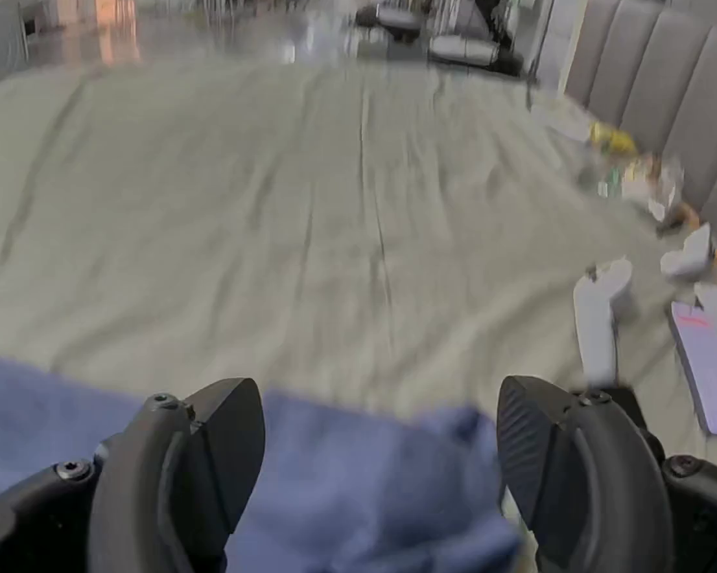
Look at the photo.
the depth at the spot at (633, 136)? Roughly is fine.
0.61 m

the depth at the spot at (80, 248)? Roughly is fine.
0.32 m

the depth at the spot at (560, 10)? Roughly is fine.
2.14 m

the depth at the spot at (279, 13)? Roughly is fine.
4.56 m

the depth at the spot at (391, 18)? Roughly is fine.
3.07 m

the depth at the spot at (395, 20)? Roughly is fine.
3.08 m

